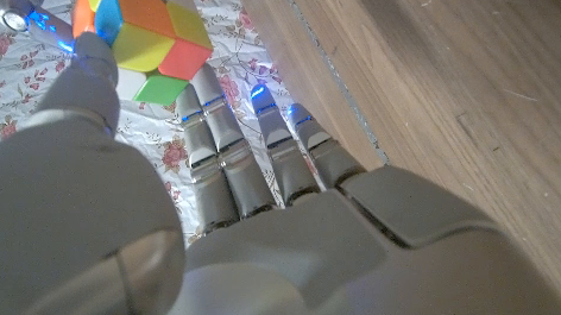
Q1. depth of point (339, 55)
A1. 12.0 inches

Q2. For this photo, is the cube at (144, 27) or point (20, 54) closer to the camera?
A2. The cube at (144, 27)

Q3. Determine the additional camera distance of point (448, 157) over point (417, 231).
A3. 6.2 inches

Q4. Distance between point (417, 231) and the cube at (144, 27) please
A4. 4.9 inches

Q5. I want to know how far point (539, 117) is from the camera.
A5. 5.8 inches

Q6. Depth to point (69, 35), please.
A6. 5.3 inches

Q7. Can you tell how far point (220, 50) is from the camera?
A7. 24.8 inches

